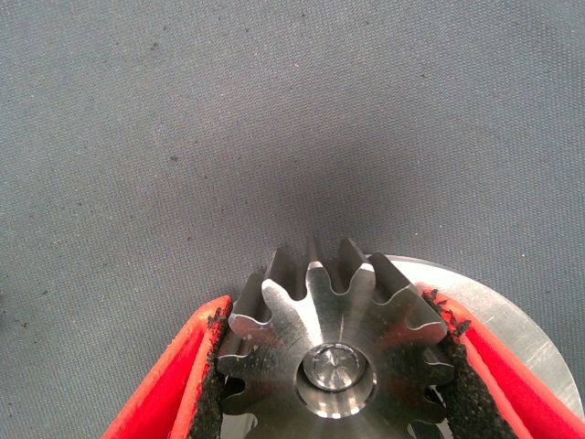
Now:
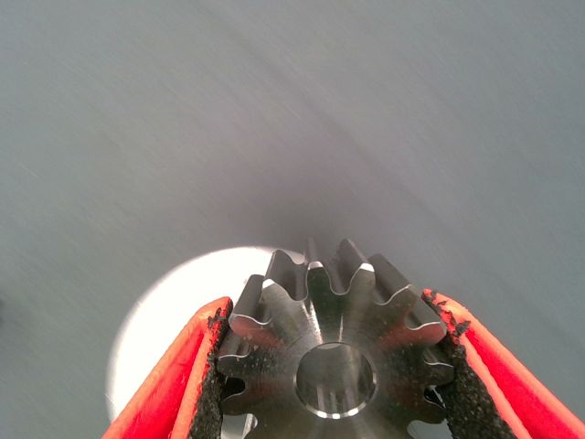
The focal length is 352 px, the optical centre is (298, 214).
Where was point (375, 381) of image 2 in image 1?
moved
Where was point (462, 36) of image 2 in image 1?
out of view
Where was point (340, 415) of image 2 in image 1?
moved
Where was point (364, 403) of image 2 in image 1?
moved
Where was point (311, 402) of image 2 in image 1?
moved
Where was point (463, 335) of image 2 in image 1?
on the gripper
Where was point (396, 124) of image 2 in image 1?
out of view
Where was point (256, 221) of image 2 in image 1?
[383, 174]
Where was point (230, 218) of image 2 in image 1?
[342, 167]
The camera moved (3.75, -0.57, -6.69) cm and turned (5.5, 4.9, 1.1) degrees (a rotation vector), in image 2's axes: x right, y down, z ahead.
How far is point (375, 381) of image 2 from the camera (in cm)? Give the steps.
Same point in image 1: it moved, so can't triangulate
Depth by eye ≈ 7.2 cm
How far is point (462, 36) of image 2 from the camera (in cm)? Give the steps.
Same point in image 1: out of view, so can't triangulate
Depth by eye ≈ 18.6 cm
